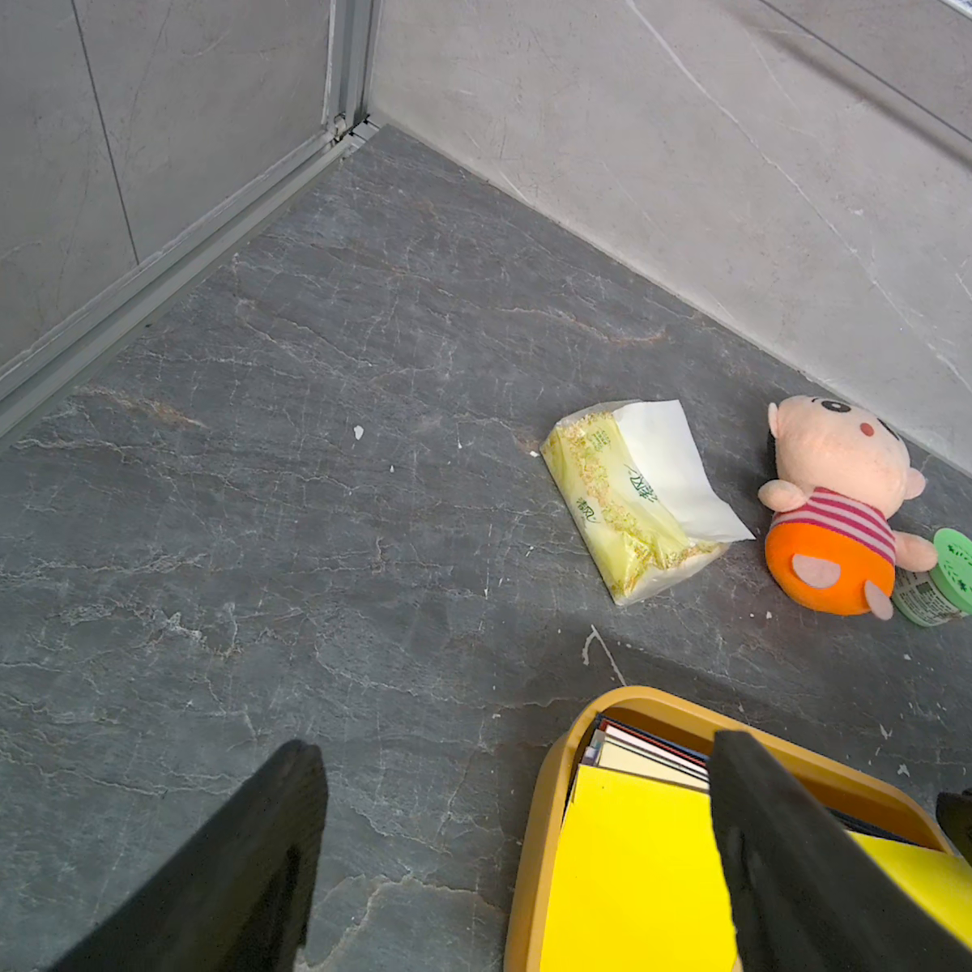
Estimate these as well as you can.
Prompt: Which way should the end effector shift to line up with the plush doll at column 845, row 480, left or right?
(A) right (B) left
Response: A

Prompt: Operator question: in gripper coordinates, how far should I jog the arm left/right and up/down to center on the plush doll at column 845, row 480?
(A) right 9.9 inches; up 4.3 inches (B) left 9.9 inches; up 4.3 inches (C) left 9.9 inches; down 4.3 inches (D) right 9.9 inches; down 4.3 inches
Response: D

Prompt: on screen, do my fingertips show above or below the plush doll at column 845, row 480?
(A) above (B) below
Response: B

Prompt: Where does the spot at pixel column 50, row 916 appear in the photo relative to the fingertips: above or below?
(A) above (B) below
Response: B

